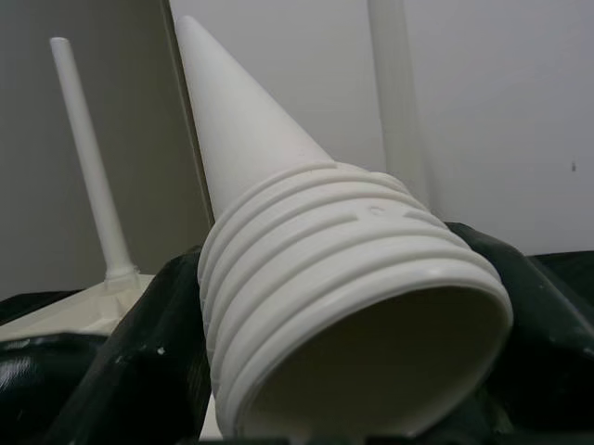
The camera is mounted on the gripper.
**What is the depth value of point x=465, y=379? In cm, please.**
Roughly 6.4 cm.

**What is the depth value of point x=402, y=410? In cm, please.**
Roughly 6.7 cm.

**What is the depth value of point x=440, y=374? In cm, please.**
Roughly 6.5 cm.

**What is the depth value of point x=471, y=290? In cm, please.**
Roughly 5.8 cm.

